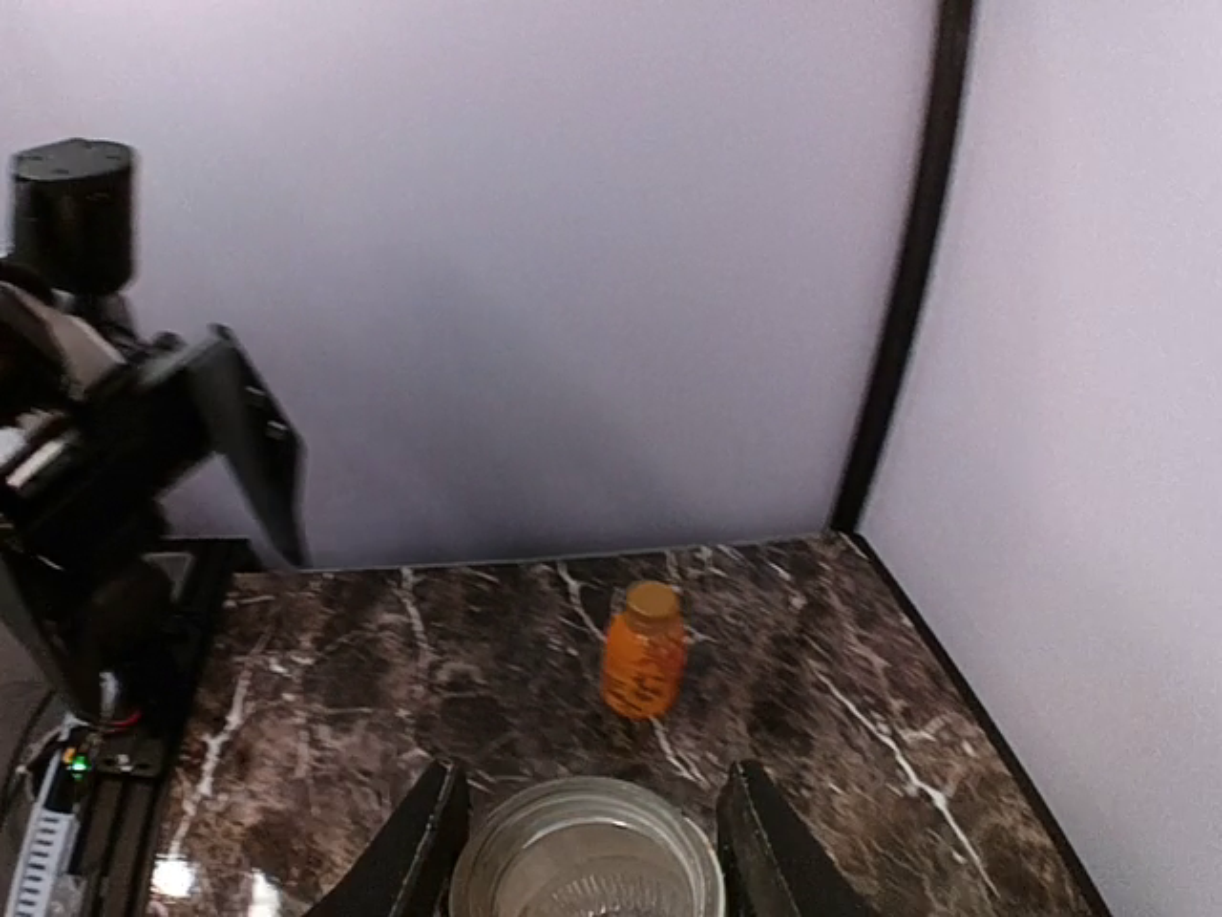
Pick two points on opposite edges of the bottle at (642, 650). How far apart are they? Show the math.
Real span ≈ 6.1 cm
Edge pixels: (606, 648), (684, 654)
Apparent span = √((684 - 606)² + (654 - 648)²) = 78 px
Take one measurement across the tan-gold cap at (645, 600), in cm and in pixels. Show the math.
Real span ≈ 3.8 cm
Edge pixels: (627, 600), (678, 600)
Apparent span = 678 - 627 = 51 px
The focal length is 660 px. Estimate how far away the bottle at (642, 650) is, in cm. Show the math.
Depth = focal length · real span / apparent span = 660 · 6.1 / 78 = 51.6 cm
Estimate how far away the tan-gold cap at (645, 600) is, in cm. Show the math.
Depth = focal length · real span / apparent span = 660 · 3.8 / 51 = 49.2 cm
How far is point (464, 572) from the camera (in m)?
0.656
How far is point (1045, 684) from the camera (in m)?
0.463
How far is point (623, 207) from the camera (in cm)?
55.3
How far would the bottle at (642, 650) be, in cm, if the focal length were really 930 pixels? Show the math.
Depth = focal length · real span / apparent span = 930 · 6.1 / 78 = 72.7 cm
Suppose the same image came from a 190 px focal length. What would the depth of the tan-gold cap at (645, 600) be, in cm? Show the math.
Depth = focal length · real span / apparent span = 190 · 3.8 / 51 = 14.2 cm
